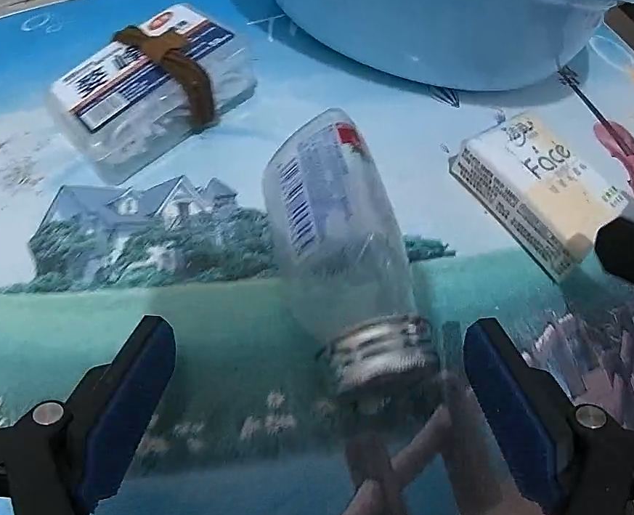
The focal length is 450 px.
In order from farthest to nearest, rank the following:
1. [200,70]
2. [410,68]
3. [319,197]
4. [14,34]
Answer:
[14,34], [410,68], [200,70], [319,197]

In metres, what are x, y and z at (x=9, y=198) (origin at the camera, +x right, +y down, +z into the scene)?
(-0.125, -0.020, 0.149)

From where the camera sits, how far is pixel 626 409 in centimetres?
12.9

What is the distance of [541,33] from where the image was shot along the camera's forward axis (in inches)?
6.05

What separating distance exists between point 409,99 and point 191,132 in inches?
4.03

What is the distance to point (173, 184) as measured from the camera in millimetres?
160

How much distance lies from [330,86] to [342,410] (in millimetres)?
143

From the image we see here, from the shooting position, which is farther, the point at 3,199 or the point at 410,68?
the point at 410,68

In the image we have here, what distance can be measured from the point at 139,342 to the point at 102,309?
41mm

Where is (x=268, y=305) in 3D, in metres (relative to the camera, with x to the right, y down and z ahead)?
(-0.015, 0.015, 0.140)

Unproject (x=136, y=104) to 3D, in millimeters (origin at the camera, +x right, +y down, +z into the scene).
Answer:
(-65, -53, 144)

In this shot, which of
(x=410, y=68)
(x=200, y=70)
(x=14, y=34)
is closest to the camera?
(x=200, y=70)

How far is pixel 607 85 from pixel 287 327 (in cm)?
26.4

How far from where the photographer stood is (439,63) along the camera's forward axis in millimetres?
177

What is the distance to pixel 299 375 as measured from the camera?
130 millimetres

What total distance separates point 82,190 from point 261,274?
7.9 cm

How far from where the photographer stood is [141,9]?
22.2 centimetres

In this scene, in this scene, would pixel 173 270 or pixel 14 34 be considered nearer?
pixel 173 270

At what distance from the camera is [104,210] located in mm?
151

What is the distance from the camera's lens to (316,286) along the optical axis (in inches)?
4.69

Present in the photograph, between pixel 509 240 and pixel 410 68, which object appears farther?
pixel 410 68

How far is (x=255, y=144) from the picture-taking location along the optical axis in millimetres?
174

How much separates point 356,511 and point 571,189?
0.134 m
